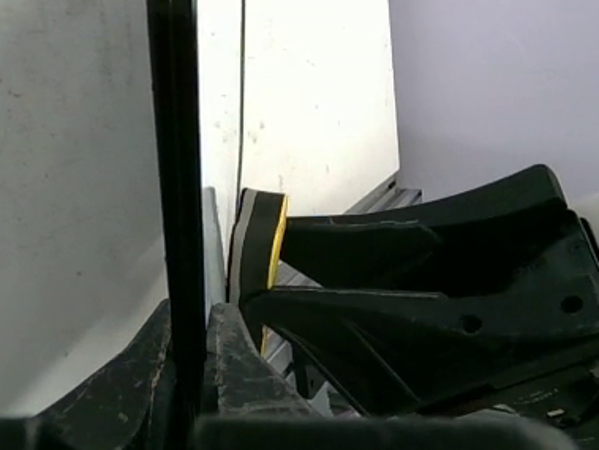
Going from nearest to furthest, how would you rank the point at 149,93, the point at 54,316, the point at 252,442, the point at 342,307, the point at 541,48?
the point at 252,442 < the point at 342,307 < the point at 54,316 < the point at 149,93 < the point at 541,48

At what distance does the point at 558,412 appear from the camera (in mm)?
282

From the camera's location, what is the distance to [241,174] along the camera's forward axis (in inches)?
16.59

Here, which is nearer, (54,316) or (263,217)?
(263,217)

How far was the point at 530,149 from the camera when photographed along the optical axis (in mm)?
764

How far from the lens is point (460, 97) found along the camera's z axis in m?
0.773

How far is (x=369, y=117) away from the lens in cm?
65.8

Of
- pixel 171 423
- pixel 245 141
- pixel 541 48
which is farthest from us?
pixel 541 48

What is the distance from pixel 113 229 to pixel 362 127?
386 mm

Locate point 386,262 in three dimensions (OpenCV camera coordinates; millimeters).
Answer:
(36, 16, 271)

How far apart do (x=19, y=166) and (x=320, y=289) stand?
0.135m

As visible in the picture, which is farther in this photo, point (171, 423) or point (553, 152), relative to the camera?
point (553, 152)

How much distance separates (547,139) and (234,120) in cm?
48.4

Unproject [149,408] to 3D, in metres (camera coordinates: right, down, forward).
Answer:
(-0.021, 0.025, 0.083)

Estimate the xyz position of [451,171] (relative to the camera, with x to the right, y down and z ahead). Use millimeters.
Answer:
(187, -67, 807)

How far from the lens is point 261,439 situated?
3.4 centimetres

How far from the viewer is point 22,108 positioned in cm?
25.2

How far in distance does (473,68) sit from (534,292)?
580 mm

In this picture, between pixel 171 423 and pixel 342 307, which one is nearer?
pixel 171 423

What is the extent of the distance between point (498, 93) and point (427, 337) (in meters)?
0.584

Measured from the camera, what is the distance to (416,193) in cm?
82.5

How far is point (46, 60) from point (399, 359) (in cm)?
19.5

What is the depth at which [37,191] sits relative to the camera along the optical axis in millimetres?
260
